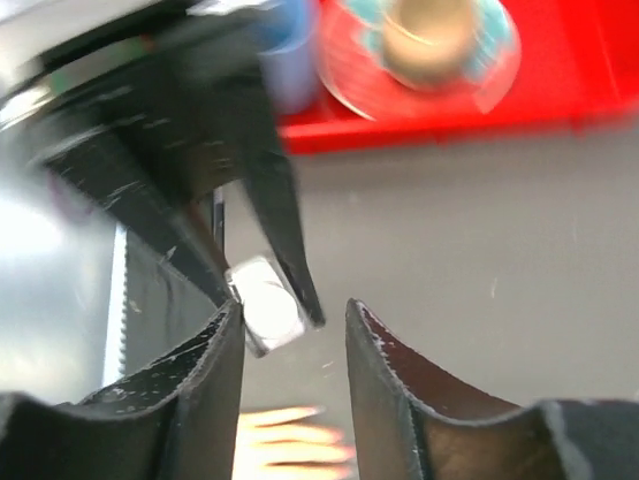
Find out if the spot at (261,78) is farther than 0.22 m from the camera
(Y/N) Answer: N
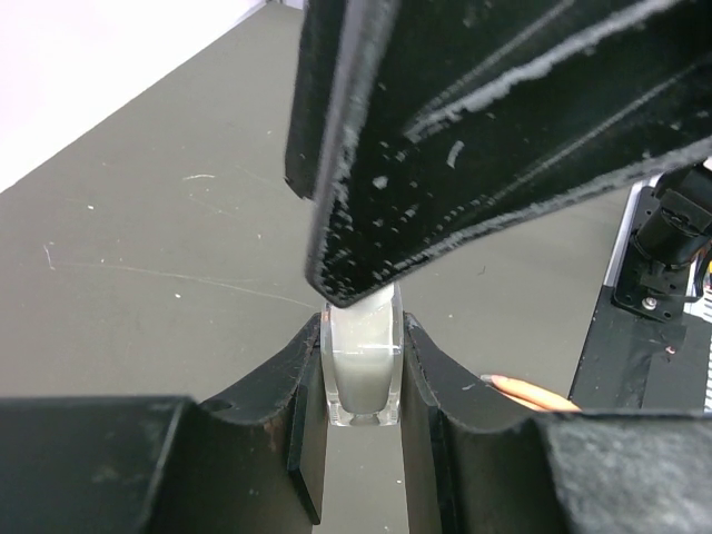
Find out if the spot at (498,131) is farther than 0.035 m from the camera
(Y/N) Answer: Y
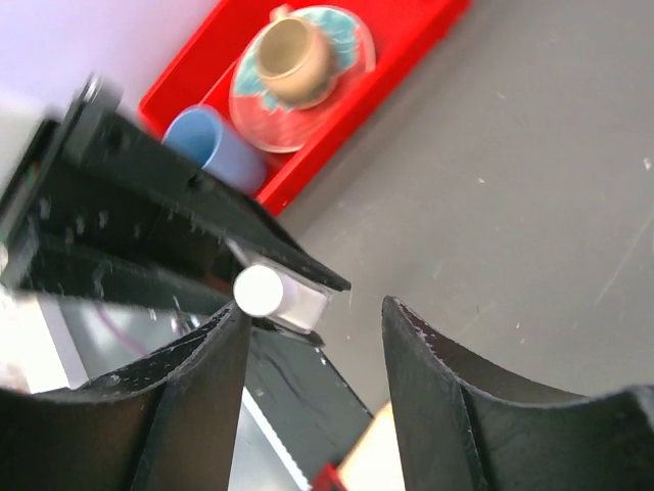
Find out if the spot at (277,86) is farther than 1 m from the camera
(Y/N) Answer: N
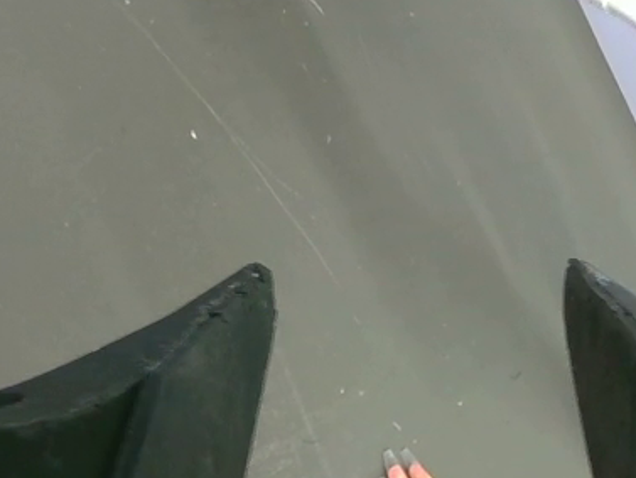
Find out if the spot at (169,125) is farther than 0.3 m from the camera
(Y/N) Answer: Y
